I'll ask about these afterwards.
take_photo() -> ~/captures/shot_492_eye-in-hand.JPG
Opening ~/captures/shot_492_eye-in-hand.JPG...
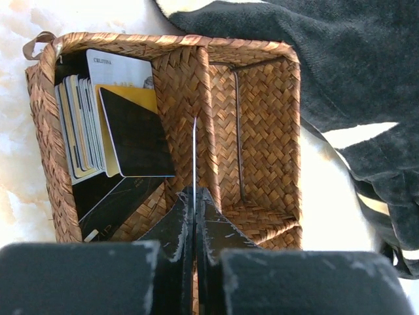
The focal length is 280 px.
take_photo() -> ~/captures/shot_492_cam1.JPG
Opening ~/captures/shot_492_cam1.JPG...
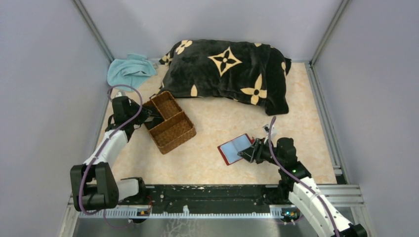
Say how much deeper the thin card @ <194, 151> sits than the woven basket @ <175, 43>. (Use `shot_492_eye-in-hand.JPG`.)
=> 28 mm
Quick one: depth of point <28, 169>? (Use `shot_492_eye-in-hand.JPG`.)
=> 191 mm
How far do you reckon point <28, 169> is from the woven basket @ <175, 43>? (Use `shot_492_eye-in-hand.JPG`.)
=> 133 mm
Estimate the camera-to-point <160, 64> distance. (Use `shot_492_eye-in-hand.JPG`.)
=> 222 mm
